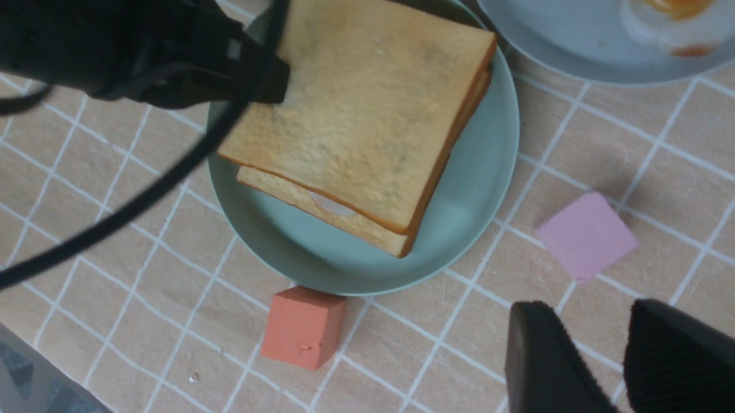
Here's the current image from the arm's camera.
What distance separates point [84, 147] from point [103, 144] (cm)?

1.5 cm

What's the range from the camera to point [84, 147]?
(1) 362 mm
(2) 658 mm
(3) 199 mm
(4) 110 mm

1

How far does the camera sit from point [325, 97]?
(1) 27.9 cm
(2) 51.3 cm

1

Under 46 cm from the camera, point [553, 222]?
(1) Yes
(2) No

1

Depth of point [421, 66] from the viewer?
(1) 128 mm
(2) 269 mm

2

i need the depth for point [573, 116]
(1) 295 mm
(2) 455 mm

1

